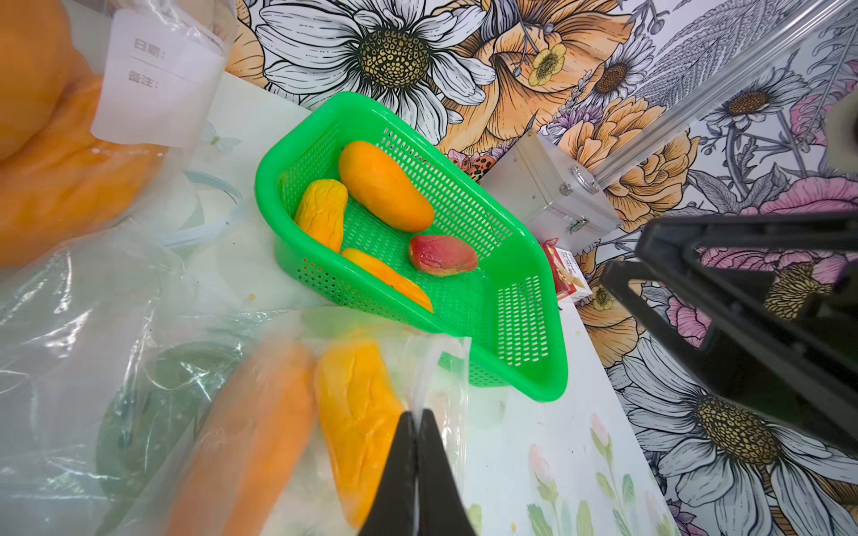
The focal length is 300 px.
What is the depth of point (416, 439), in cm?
8.0
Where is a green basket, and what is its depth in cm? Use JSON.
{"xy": [496, 304], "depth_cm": 48.6}
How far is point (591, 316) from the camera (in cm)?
72.5
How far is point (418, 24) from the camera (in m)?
0.408
